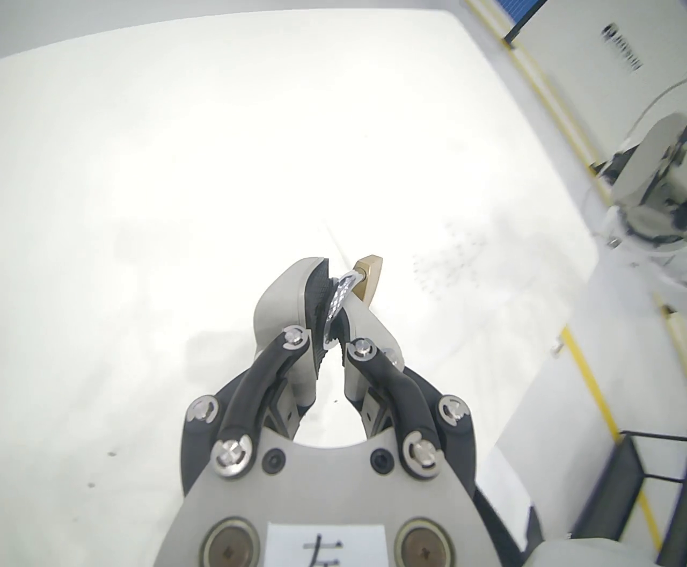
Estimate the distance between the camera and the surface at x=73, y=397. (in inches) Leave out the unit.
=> 6.5
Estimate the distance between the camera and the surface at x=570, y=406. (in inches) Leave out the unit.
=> 53.8
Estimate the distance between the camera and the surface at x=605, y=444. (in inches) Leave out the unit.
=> 56.9
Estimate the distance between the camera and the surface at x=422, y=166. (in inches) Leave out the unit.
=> 13.1
